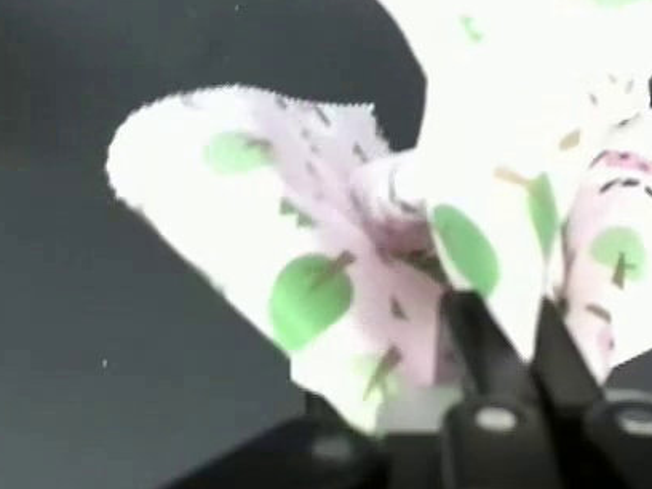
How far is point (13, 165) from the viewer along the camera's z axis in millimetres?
516

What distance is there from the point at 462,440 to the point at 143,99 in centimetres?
39.3

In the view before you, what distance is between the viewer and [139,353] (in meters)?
0.55

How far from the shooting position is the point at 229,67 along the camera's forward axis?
48.8 centimetres

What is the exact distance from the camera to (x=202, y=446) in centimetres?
56.3

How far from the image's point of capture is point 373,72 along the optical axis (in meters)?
0.48

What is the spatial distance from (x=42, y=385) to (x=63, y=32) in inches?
6.85

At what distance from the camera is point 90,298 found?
53.8 centimetres

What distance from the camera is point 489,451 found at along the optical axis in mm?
123

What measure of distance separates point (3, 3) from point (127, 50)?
0.181 ft

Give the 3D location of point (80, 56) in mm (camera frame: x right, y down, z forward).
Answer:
(-104, -80, 493)

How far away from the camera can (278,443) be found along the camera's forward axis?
121mm

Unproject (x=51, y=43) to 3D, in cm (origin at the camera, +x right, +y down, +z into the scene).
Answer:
(-11.6, -8.5, 49.3)

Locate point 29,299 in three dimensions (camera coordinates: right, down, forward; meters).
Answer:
(-0.138, 0.026, 0.542)

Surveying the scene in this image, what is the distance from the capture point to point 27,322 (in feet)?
1.79

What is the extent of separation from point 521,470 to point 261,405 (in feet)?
1.43
